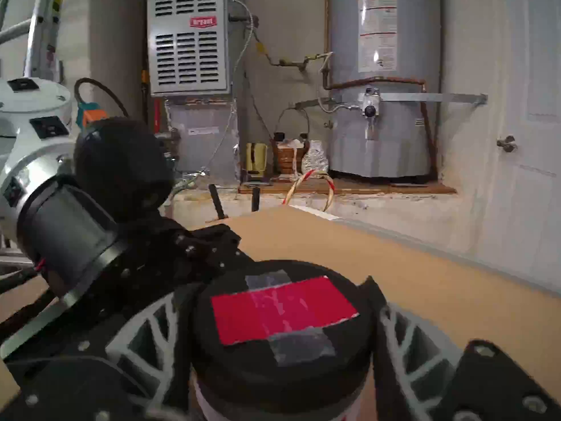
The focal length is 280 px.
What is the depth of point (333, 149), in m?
1.58
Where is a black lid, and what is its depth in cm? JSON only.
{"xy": [243, 374], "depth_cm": 8.0}
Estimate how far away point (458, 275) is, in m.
0.27
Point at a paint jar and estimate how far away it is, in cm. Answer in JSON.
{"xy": [283, 331], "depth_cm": 9.5}
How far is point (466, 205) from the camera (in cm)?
132.9
